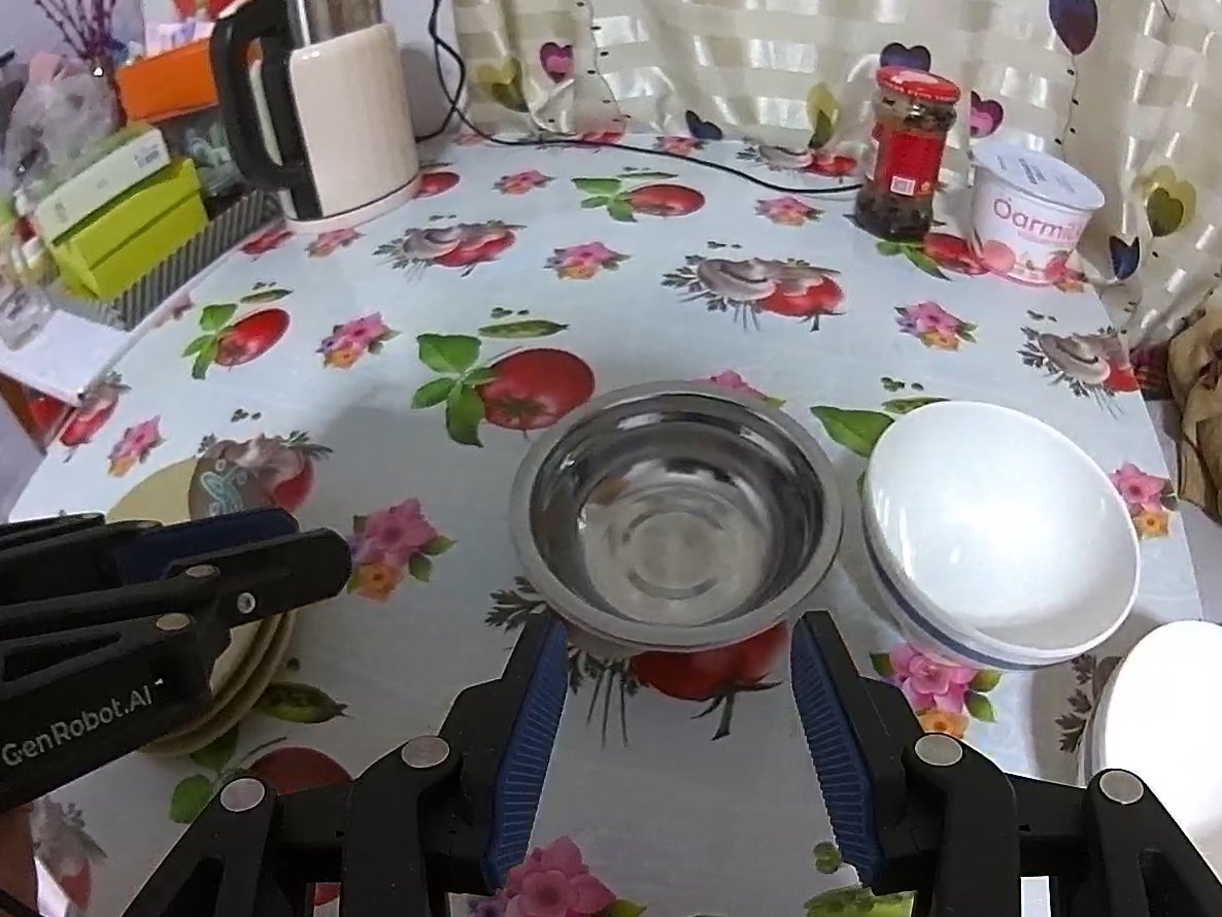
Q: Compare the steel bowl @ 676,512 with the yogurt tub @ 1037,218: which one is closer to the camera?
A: Closer: the steel bowl
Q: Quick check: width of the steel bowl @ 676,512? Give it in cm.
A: About 12.7 centimeters, judging by the image.
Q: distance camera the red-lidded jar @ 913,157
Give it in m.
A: Approximately 0.409 meters.
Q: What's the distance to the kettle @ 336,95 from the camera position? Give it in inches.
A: Close to 16.1 inches.
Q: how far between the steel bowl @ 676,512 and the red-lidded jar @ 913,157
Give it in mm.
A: Around 331 millimeters, point to point.
